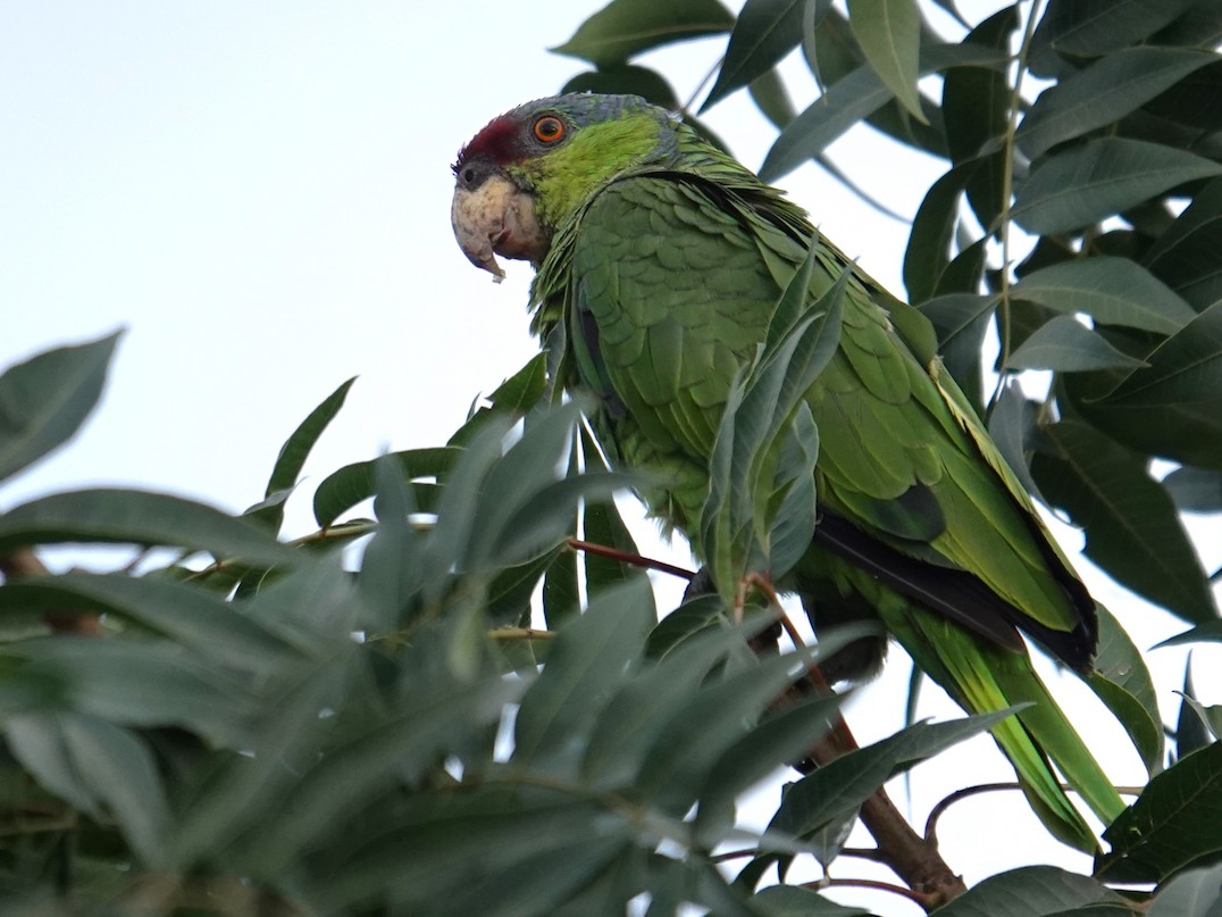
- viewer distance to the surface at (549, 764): 38.4 centimetres
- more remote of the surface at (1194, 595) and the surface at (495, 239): The surface at (495, 239)
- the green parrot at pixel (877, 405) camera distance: 66.4 centimetres
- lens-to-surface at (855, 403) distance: 66.5 centimetres
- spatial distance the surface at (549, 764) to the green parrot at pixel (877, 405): 29.9 centimetres
